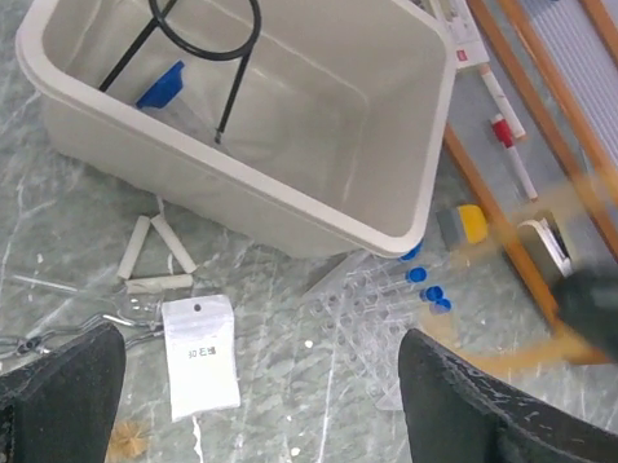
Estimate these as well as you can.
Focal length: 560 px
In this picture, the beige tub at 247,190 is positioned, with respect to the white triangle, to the right.
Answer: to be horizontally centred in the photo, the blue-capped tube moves right.
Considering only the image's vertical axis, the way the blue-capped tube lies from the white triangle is up.
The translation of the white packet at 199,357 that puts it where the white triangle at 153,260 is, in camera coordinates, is 0.04 m left, 0.08 m up and 0.01 m forward.
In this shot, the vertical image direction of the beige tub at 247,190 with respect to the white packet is up.
